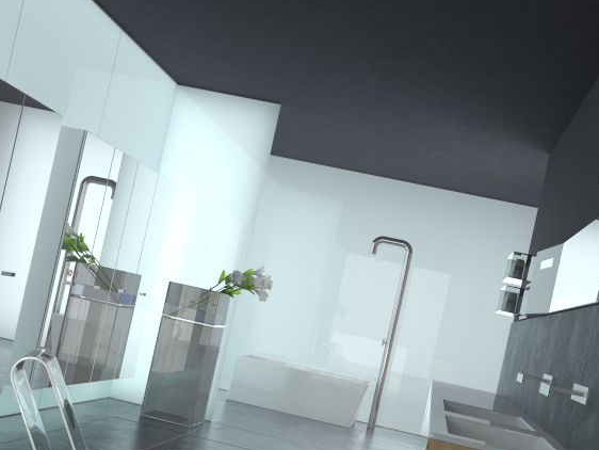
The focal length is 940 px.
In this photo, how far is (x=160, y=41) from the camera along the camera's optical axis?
31.3ft

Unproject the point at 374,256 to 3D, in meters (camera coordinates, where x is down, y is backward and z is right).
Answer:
(0.49, -14.61, 1.16)

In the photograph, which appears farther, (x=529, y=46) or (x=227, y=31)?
(x=227, y=31)

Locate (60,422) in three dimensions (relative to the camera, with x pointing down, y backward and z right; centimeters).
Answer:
(182, -864, -221)

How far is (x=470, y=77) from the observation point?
27.3ft

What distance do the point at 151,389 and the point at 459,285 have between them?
5.92 m

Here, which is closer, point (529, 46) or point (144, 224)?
point (529, 46)

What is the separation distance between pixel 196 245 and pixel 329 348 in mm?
4186

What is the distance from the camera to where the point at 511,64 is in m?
7.72

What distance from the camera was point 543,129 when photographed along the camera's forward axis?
958cm

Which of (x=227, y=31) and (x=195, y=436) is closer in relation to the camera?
(x=227, y=31)

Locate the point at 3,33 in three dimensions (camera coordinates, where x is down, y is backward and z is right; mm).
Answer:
(-1407, -7184, -2188)

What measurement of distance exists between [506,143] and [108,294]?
183 inches

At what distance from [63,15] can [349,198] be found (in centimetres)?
735

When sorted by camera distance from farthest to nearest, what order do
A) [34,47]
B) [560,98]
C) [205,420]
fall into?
[205,420] > [560,98] > [34,47]

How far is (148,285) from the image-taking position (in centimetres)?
1040

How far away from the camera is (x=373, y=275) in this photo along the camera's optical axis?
47.8 feet

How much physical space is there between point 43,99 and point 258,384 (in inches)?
258

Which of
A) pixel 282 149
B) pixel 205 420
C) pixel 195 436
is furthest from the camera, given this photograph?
pixel 282 149

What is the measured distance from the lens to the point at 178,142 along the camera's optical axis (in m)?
11.3

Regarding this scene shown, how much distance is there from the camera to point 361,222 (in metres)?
14.7

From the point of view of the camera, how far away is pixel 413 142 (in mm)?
11664

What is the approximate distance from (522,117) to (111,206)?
159 inches
